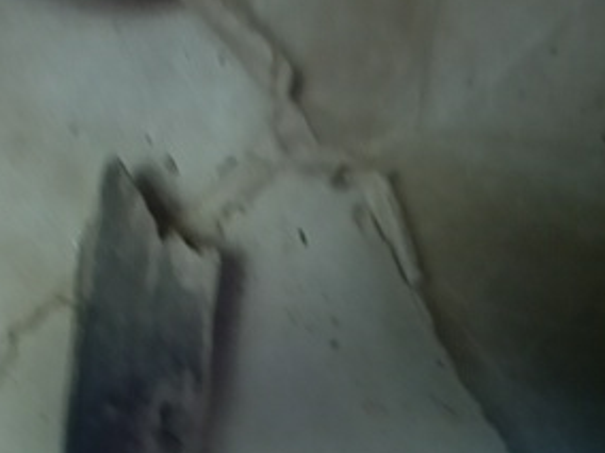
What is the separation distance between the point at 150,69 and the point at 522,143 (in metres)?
0.060

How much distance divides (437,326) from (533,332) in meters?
0.015

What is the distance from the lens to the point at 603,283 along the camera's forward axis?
0.387ft

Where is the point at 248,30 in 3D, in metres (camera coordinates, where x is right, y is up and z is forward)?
(-0.008, 0.028, 0.106)

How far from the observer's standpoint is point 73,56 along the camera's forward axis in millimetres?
116

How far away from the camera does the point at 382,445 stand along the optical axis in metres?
0.121

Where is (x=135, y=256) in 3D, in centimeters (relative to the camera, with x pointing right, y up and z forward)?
(-2.6, -0.4, 11.1)

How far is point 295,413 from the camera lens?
0.120 m

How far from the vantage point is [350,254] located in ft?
0.389

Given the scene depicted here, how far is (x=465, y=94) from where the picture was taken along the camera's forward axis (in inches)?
4.57

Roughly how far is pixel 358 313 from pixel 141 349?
0.120 ft

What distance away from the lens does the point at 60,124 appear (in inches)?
4.59

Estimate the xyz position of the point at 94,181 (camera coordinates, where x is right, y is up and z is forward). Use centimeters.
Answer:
(-3.4, 0.8, 11.7)

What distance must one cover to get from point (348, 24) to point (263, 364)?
0.182 feet

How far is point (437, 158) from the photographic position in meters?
0.117

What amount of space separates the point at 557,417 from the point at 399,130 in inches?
2.10

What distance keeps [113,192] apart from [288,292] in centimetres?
3.3

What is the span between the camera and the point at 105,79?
0.382ft
